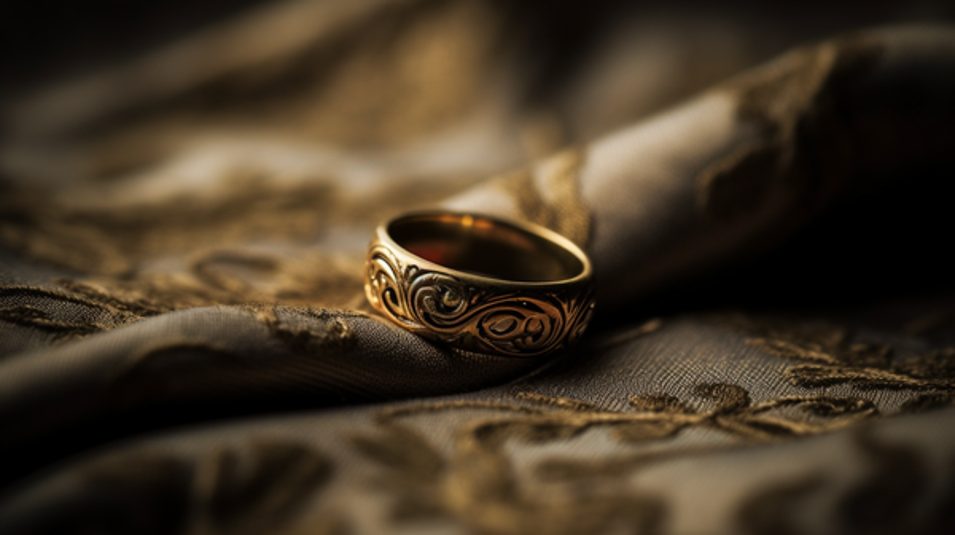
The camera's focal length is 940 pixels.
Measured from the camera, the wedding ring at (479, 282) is eight centimetres away.
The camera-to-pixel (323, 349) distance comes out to eight centimetres.
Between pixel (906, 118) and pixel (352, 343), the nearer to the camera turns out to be pixel (352, 343).
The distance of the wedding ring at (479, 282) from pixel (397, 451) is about two centimetres.
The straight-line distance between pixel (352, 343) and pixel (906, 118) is seven centimetres.
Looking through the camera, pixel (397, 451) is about seven centimetres away.
